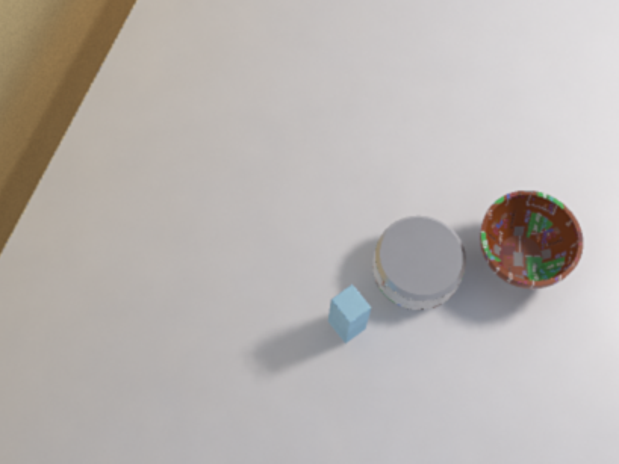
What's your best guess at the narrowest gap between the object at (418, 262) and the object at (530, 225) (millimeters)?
15
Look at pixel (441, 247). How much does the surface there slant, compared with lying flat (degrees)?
0
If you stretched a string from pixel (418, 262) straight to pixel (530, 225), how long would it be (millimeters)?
127
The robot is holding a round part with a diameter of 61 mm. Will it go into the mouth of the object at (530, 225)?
yes
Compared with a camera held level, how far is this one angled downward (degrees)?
66
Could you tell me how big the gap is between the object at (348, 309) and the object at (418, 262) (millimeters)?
33
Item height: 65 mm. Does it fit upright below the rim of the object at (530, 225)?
no
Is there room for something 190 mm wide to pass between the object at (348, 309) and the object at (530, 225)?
no
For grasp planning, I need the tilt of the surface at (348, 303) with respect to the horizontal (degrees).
1
